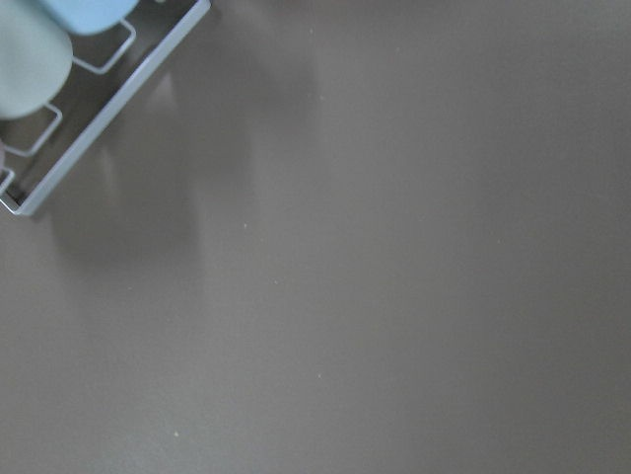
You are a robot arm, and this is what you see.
Q1. Can you tell how far point (11, 451) is from the camera?
A1. 36.0 centimetres.

Q2. Where along the depth axis is point (335, 255), counting from the camera?
A2. 33.3 centimetres.

Q3. In this picture, how far from the camera is point (71, 451)?
A3. 35.4 centimetres.

